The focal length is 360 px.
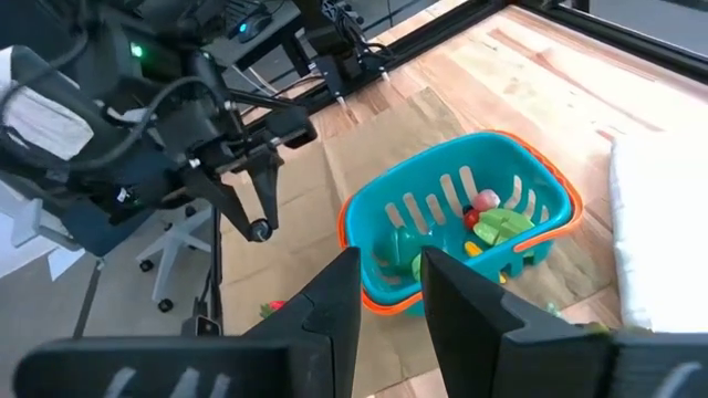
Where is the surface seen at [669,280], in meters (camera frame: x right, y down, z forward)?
(0.280, 0.074, 0.324)

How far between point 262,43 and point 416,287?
1.002 m

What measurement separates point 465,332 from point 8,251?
3.723 metres

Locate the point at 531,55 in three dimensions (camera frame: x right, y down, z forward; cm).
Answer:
(30.4, -25.6, 64.1)

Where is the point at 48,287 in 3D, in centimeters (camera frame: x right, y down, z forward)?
(-211.7, 60.2, 241.1)

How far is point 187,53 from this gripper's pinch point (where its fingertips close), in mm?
296

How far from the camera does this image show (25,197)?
1.585 m

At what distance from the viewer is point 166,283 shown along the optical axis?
194.1 centimetres

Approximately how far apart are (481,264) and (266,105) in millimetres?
590

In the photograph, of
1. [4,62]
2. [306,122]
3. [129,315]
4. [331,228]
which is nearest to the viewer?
[306,122]

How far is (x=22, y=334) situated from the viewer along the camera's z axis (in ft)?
7.177

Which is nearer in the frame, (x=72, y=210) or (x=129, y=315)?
(x=72, y=210)

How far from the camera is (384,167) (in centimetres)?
60.0

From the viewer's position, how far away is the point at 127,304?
1974 millimetres

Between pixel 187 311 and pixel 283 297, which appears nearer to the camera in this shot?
pixel 283 297

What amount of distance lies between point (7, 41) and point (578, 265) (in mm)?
2282

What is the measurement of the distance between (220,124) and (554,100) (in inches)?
19.32

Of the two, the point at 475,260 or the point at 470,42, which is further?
the point at 470,42

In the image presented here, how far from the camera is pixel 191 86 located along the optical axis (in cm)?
30.7

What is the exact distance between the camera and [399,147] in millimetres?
616

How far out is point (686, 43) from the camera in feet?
1.656

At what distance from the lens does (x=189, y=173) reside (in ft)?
1.070

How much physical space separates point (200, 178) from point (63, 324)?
2.502 metres

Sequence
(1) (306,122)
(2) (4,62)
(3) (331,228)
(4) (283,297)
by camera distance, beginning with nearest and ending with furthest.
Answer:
(1) (306,122) → (4) (283,297) → (3) (331,228) → (2) (4,62)

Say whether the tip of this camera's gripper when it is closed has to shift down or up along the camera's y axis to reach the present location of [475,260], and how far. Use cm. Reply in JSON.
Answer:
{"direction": "down", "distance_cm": 3.7}

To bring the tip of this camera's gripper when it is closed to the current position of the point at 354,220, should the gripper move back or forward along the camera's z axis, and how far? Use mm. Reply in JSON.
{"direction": "forward", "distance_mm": 325}

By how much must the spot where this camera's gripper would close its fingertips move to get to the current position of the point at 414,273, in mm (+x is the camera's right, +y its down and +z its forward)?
(52, 70, 316)
